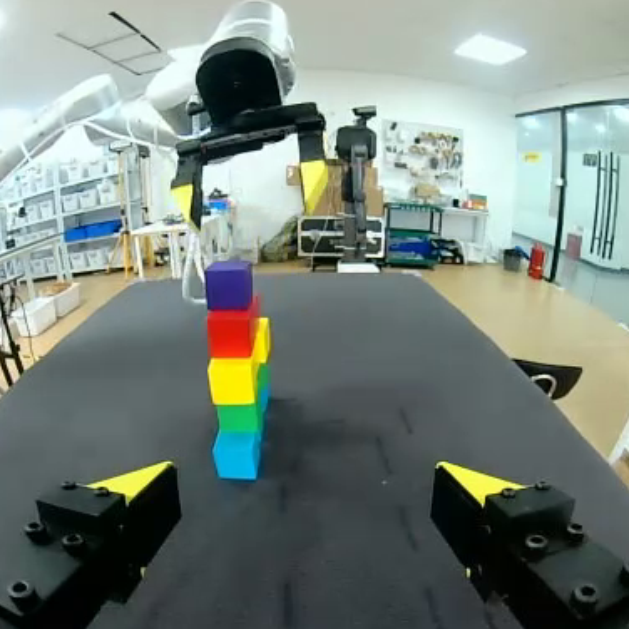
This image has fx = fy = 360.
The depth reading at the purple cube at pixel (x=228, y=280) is 231 mm.
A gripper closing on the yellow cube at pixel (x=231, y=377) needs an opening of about 33 mm.
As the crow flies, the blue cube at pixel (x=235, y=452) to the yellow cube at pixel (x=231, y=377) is 57 mm.
